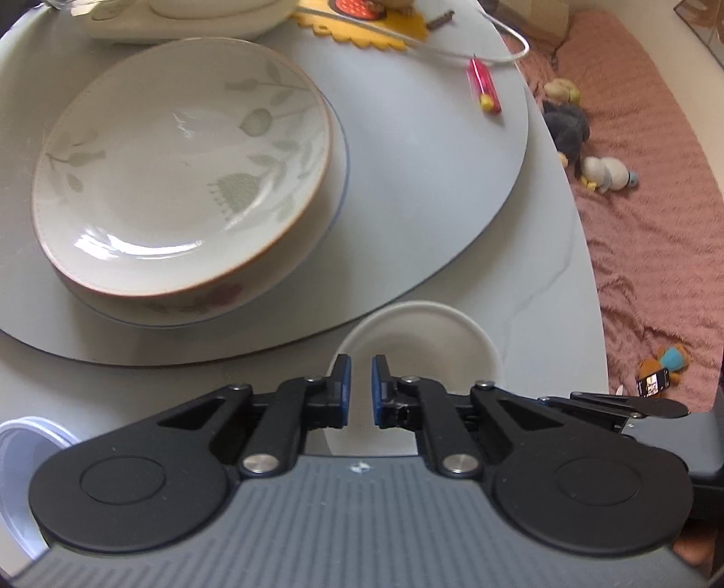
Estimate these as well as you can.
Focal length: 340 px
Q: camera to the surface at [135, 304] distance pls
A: 13.0 cm.
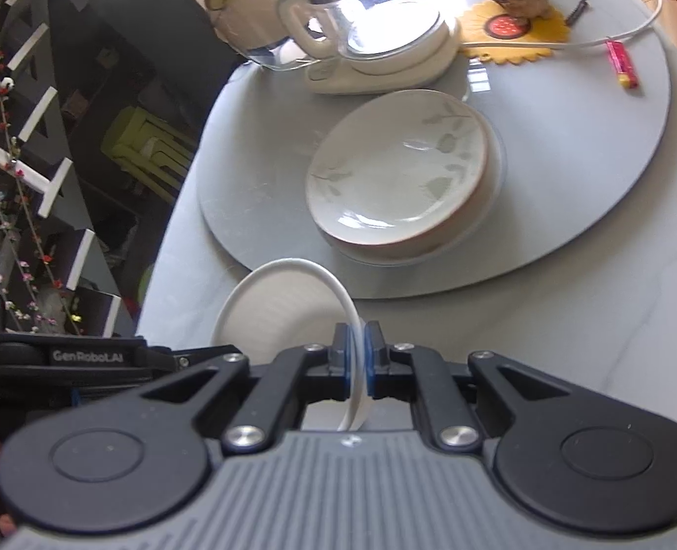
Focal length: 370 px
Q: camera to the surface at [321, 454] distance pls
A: 5.5 cm.
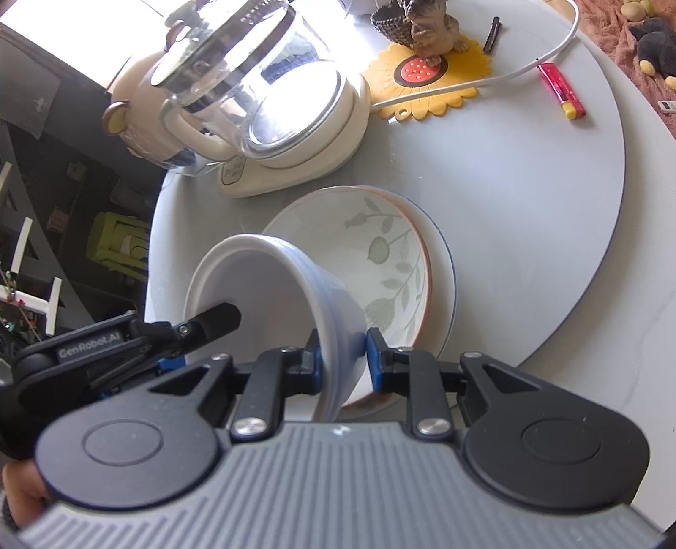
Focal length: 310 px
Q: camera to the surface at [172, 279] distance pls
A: 45.9 cm.
